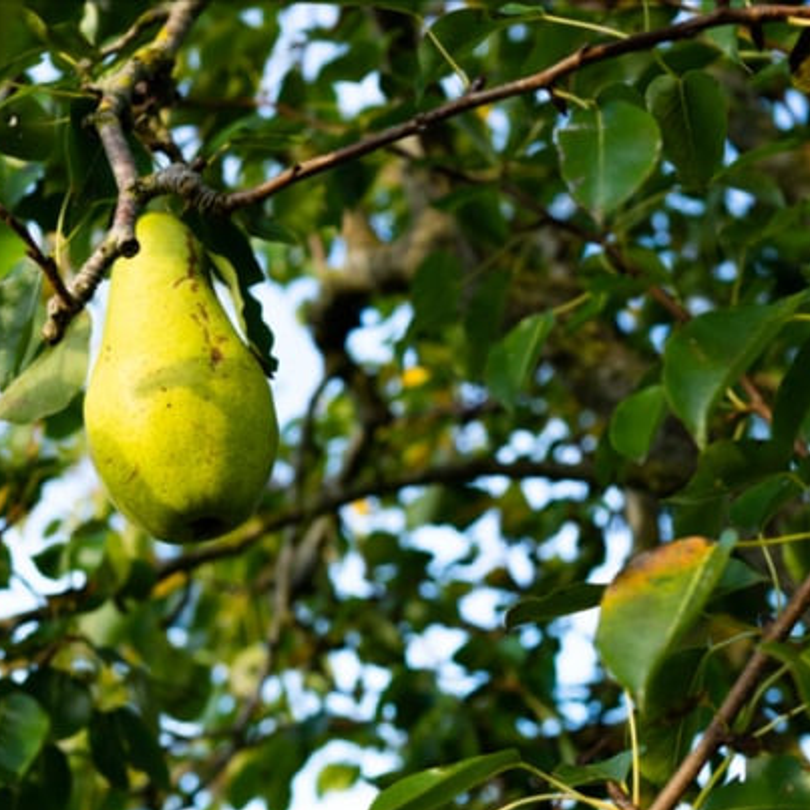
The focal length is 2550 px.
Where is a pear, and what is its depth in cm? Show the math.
Location: (177, 394)
Edges: (149, 214), (197, 535)
Size in pixels = √((197 − 149)² + (535 − 214)²) = 325 px
Physical size ≈ 12.2 cm
Depth = focal length × physical size / size in pixels = 2550 × 12.2 / 325 = 95.7 cm
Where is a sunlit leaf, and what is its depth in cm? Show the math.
Location: (656, 605)
Edges: (610, 674), (726, 533)
Size in pixels = √((726 − 610)² + (674 − 533)²) = 183 px
Physical size ≈ 5.4 cm
Depth = focal length × physical size / size in pixels = 2550 × 5.4 / 183 = 75.2 cm
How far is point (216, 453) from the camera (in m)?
0.944
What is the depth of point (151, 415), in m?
0.943
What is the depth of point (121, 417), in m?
0.949
